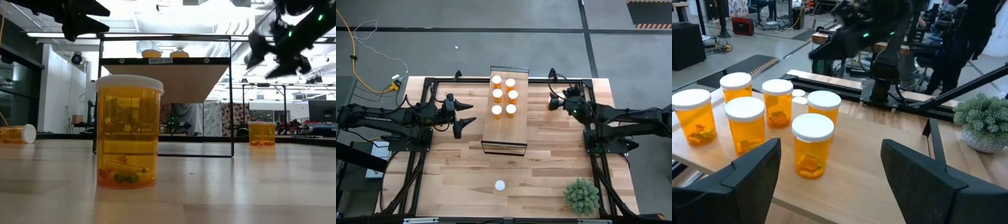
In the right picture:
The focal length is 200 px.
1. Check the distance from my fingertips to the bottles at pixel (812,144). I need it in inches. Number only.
3.8
